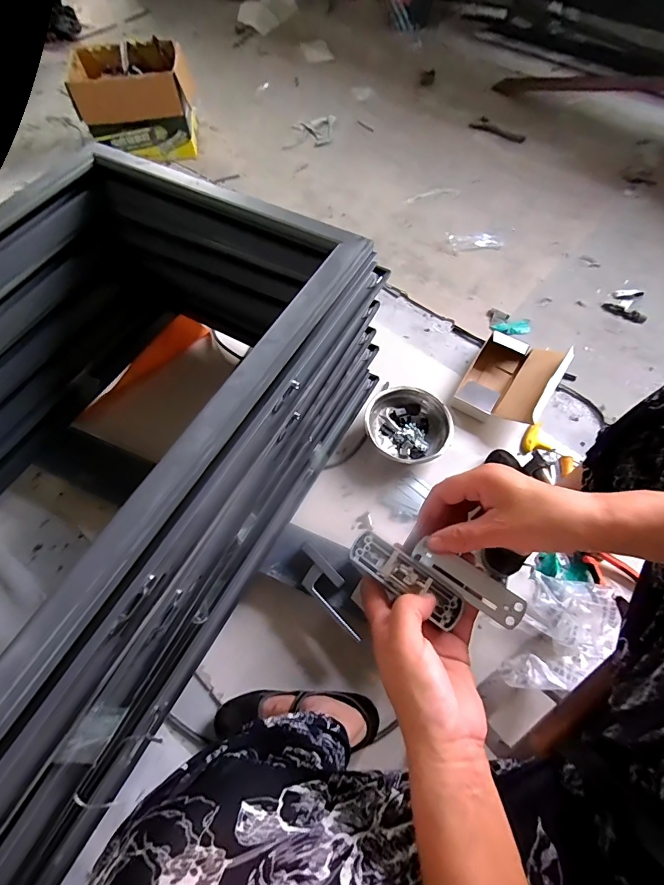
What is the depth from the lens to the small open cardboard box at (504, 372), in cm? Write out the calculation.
Opposite edges: (451, 404), (572, 348)
Actual size across the line of sight ≈ 30.7 cm
Size in pixels = sqrt((572 - 451)^2 + (404 - 348)^2) = 133 px
Focal length ≈ 400 px
Distance = focal length * actual size / size in pixels = 400 * 30.7 / 133 = 92.3 cm
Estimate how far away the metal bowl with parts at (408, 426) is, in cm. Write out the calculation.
Opposite edges: (364, 426), (453, 426)
Actual size across the line of sight ≈ 19.7 cm
Size in pixels = 453 - 364 = 89 px
Distance = focal length * actual size / size in pixels = 400 * 19.7 / 89 = 88.5 cm
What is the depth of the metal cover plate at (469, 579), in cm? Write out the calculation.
Opposite edges: (416, 545), (522, 617)
Actual size across the line of sight ≈ 10.5 cm
Size in pixels = sqrt((522 - 416)^2 + (617 - 545)^2) = 128 px
Distance = focal length * actual size / size in pixels = 400 * 10.5 / 128 = 32.8 cm
